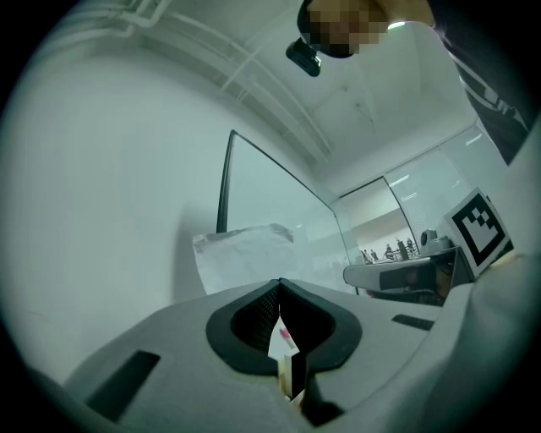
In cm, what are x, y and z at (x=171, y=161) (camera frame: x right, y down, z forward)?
(-53.6, -28.4, 53.3)

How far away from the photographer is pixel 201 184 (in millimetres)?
636

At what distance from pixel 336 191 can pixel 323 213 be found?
5.434 feet

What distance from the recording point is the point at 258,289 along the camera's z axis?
0.086 meters

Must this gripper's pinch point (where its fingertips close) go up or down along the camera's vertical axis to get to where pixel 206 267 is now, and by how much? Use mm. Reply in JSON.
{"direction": "down", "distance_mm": 40}

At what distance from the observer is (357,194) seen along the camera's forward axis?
2172 millimetres

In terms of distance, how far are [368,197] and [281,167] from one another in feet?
7.209

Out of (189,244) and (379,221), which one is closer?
(189,244)

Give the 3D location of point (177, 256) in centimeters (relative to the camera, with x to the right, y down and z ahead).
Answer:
(-37.9, 16.2, 42.5)

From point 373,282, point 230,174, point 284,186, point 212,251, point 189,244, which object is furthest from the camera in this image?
point 284,186

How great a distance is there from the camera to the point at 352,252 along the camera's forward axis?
135.2 cm

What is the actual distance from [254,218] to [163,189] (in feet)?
1.560

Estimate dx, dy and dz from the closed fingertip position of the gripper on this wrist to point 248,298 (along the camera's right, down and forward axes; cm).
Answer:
(-2.4, -0.1, -3.9)

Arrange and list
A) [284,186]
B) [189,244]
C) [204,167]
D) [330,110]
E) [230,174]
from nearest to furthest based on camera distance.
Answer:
[230,174]
[189,244]
[284,186]
[204,167]
[330,110]

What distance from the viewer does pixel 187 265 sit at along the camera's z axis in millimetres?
439

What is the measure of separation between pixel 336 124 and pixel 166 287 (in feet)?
10.715

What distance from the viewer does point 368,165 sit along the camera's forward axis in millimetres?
1951

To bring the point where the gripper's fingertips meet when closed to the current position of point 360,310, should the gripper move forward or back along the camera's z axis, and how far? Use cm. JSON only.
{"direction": "back", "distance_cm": 5.9}

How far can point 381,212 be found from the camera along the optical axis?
1849 millimetres

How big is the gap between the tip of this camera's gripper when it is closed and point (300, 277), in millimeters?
309

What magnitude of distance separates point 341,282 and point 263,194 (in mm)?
747

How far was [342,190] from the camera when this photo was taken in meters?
2.218

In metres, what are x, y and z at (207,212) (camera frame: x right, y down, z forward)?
(-0.334, -0.017, 0.605)

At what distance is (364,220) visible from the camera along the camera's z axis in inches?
81.19

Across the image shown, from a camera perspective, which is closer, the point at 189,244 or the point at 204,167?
the point at 189,244

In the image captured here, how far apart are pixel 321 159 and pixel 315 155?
0.681 ft

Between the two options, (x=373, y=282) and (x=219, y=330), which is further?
(x=373, y=282)
